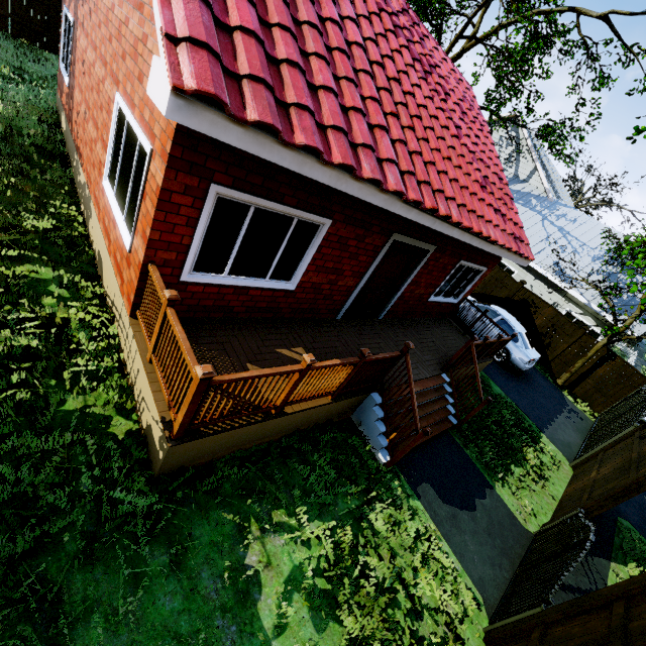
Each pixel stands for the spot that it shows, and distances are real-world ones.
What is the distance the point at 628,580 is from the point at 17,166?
38.2ft

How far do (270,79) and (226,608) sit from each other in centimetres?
520

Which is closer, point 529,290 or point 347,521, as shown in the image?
point 347,521

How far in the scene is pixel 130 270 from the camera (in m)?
4.31

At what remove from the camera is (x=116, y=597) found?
289 cm

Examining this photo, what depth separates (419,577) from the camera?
454cm

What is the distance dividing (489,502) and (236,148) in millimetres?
7526

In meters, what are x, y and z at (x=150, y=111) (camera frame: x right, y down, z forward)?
(-1.95, -2.40, 3.67)

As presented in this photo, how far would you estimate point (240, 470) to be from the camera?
166 inches

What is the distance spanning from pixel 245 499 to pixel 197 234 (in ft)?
11.1

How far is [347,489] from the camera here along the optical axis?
16.4 ft

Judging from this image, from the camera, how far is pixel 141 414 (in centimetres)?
403

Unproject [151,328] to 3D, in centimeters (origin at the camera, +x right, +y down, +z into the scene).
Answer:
(-213, 7, 402)

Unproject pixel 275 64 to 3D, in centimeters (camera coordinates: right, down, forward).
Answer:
(-51, -275, 343)

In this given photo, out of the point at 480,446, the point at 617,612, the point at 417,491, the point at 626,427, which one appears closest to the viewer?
the point at 617,612

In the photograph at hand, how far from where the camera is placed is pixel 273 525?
401 cm

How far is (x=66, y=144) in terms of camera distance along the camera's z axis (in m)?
8.35

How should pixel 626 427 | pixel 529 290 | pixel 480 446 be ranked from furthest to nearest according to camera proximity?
pixel 529 290
pixel 626 427
pixel 480 446

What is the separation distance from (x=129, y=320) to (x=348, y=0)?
235 inches

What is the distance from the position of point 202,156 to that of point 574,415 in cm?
1558

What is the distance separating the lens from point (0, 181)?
6141mm
